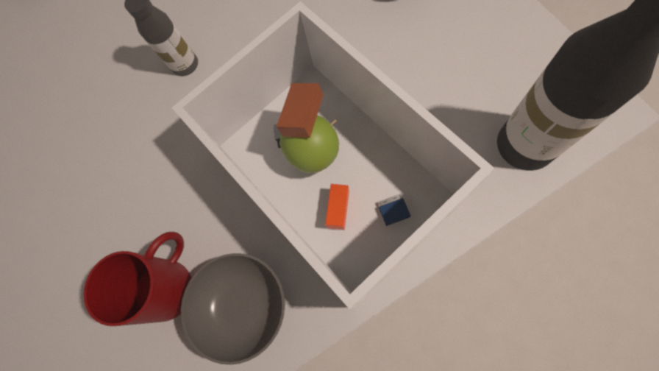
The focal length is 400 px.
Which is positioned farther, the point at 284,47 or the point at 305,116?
the point at 284,47

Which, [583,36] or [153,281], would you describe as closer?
[583,36]

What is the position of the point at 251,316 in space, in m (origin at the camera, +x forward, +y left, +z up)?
(0.494, 0.097, -0.164)

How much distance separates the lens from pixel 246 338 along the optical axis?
19.05 inches

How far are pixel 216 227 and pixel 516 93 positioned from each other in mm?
450

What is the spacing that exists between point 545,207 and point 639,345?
1.358ft

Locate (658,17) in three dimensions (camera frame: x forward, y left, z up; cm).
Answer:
(27.3, -22.7, 11.6)

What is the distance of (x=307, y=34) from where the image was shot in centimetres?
51.5

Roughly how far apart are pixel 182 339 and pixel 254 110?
1.044ft

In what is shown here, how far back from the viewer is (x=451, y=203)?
15.43 inches

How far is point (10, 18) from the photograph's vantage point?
0.68m

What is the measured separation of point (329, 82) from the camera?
0.58m

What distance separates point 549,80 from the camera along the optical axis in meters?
0.37

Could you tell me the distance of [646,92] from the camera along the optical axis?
121.9 cm

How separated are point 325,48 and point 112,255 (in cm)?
34.8

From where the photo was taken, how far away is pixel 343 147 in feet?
1.79

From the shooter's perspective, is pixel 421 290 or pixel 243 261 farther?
pixel 421 290
